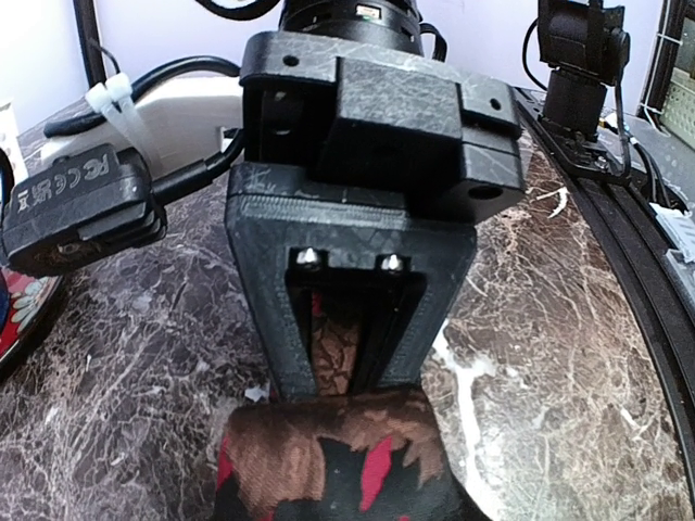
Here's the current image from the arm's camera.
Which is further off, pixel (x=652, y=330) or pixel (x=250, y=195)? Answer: pixel (x=652, y=330)
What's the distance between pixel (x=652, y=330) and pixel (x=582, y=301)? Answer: approximately 44 mm
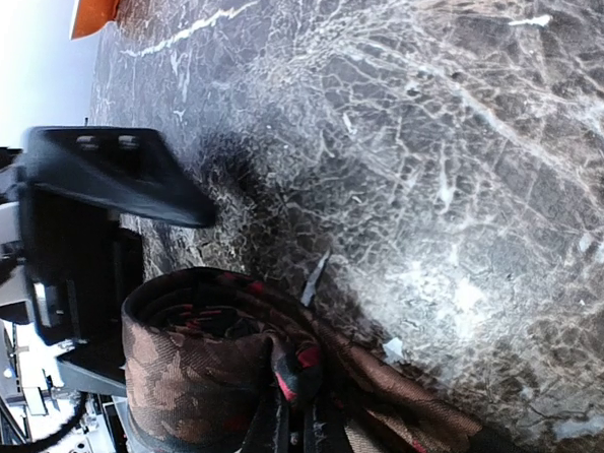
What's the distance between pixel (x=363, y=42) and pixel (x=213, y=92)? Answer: approximately 82 mm
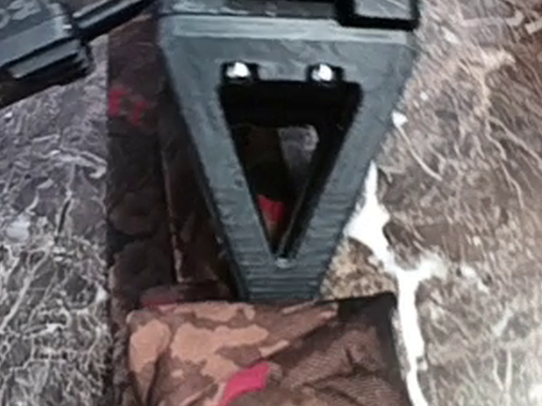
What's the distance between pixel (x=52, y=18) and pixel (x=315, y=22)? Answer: approximately 72 mm
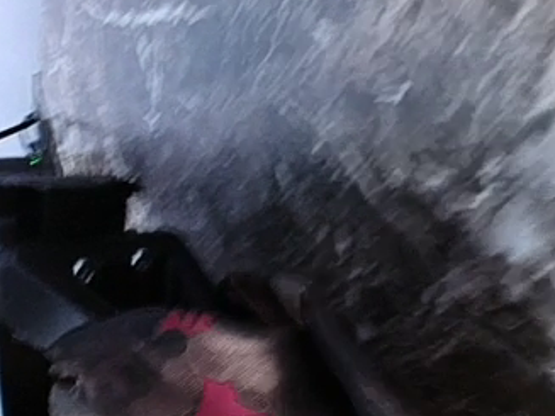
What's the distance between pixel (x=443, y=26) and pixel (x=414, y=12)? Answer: approximately 9 mm
